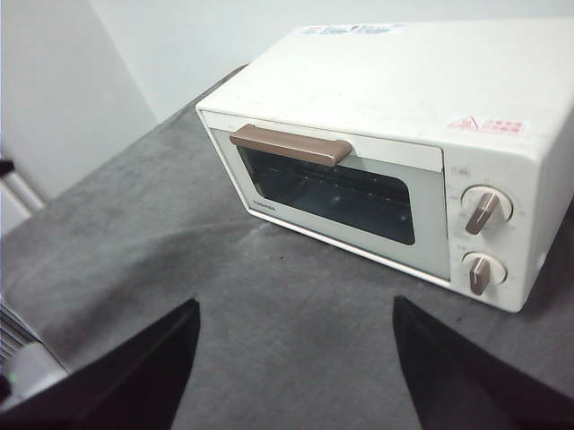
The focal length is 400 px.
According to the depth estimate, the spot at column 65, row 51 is 122.9cm from the camera.
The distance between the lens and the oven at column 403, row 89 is 35.8cm.
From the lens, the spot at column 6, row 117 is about 118.2cm away.
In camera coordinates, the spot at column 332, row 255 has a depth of 51.0cm.
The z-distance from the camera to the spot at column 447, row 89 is 33.7cm.
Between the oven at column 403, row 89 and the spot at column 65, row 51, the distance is 123.5cm.
